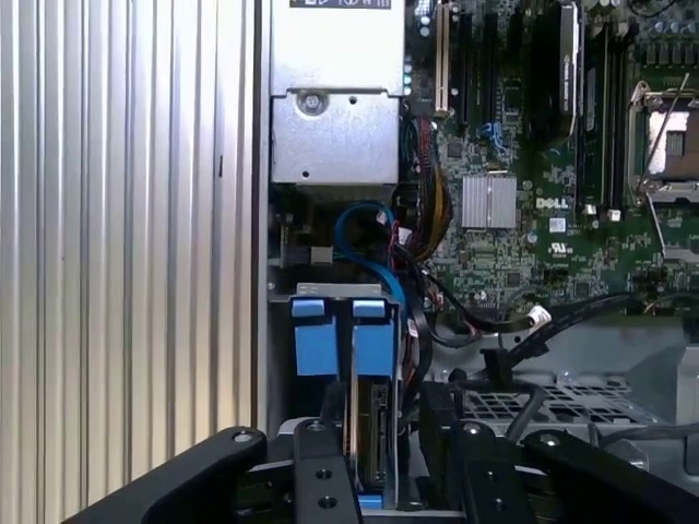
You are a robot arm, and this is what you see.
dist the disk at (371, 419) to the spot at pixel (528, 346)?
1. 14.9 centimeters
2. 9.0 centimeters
2.
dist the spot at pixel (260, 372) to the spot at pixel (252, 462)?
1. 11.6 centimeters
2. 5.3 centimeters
1.
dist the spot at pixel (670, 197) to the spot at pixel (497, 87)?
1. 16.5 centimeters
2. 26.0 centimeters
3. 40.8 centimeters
1.
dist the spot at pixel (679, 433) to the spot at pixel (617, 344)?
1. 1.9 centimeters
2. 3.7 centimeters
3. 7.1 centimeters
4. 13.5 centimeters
4.
